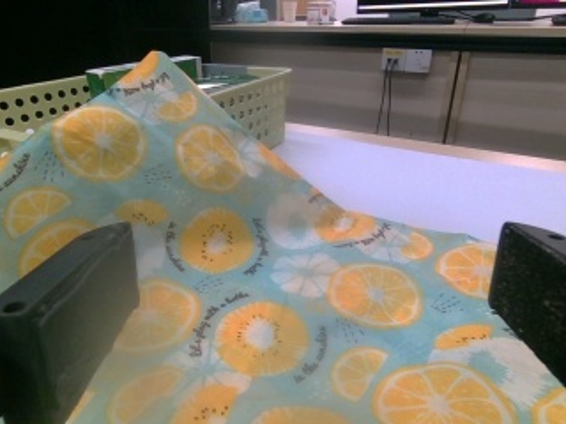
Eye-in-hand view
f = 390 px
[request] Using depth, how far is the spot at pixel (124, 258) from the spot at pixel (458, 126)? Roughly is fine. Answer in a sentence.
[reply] Between the spot at pixel (124, 258) and the spot at pixel (458, 126), the distance is 1.60 metres.
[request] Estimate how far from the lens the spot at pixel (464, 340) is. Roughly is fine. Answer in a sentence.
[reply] In this image, the depth of the spot at pixel (464, 340) is roughly 0.19 metres.
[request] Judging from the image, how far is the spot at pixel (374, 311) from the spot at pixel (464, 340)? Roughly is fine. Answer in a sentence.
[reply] Between the spot at pixel (374, 311) and the spot at pixel (464, 340), the distance is 0.04 metres.
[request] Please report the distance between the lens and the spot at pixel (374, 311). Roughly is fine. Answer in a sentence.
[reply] The spot at pixel (374, 311) lies at roughly 0.21 metres from the camera.
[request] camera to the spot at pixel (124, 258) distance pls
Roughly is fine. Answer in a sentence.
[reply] By my estimate, the spot at pixel (124, 258) is 0.08 metres from the camera.
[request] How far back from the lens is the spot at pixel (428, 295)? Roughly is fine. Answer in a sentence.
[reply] In this image, the depth of the spot at pixel (428, 295) is roughly 0.21 metres.
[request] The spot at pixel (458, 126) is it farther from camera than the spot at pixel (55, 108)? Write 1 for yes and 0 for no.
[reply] 1
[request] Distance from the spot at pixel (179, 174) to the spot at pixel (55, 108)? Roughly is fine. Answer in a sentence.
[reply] The real-world distance between the spot at pixel (55, 108) and the spot at pixel (179, 174) is approximately 0.25 metres.
